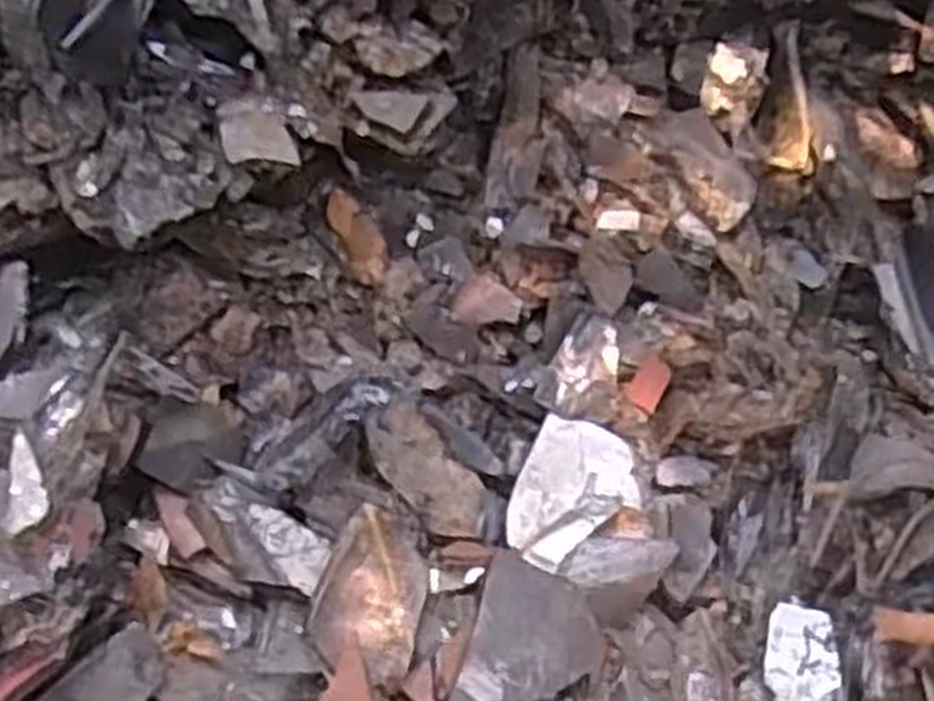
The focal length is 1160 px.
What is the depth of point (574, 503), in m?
0.691
